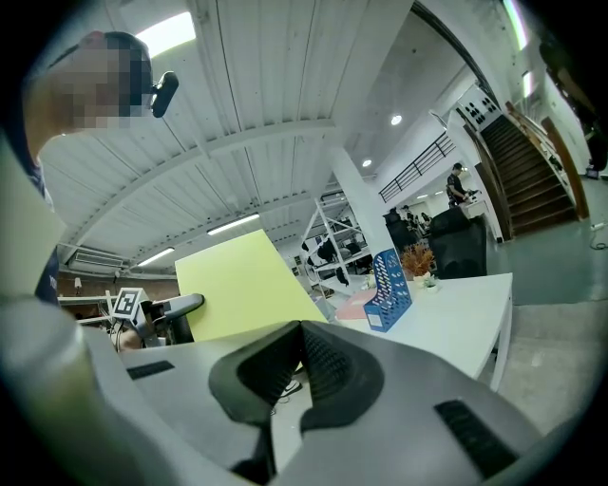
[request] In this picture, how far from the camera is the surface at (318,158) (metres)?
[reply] About 2.375 metres.
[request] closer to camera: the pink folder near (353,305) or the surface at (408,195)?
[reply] The pink folder near (353,305) is closer.
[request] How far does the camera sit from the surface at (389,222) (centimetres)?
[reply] That's 194.3 centimetres.
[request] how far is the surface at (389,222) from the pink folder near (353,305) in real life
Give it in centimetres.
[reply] About 166.5 centimetres.
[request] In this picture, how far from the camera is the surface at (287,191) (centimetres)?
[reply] The depth is 313.8 centimetres.
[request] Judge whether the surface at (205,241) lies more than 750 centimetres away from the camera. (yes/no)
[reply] No
